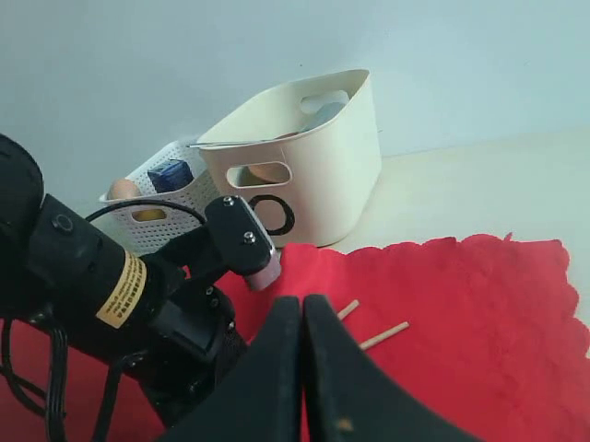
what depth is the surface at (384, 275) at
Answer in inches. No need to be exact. Estimated at 17 inches.
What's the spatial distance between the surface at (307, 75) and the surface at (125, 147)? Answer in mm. Roughly 365 millimeters in a straight line.
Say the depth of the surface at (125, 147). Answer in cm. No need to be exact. Close to 81 centimeters.
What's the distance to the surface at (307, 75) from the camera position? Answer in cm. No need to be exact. About 66 centimeters from the camera.
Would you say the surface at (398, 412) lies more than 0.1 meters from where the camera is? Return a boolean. False
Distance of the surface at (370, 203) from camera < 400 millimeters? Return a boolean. False
